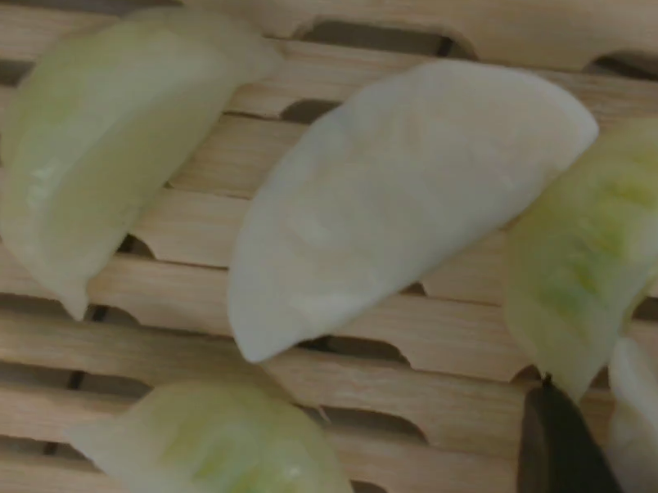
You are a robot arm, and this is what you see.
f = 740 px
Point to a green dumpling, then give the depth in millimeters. (594,244), 110 mm
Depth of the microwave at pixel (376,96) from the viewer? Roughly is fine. Not visible.
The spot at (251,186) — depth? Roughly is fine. 137 mm.
